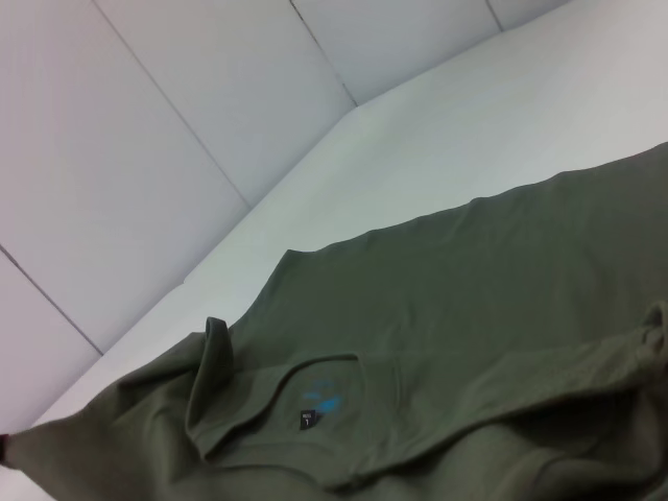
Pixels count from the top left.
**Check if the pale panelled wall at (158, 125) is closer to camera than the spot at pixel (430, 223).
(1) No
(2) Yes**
(1) No

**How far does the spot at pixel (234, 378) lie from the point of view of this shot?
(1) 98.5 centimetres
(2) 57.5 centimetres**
(2) 57.5 centimetres

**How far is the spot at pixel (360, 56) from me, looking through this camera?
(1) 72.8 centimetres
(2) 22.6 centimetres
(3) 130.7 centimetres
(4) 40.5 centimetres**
(3) 130.7 centimetres

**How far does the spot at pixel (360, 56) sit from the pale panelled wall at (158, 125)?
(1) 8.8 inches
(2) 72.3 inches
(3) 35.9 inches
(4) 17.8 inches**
(4) 17.8 inches

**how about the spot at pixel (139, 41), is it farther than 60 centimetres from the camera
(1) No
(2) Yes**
(2) Yes

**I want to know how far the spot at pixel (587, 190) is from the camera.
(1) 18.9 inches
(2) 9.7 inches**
(1) 18.9 inches

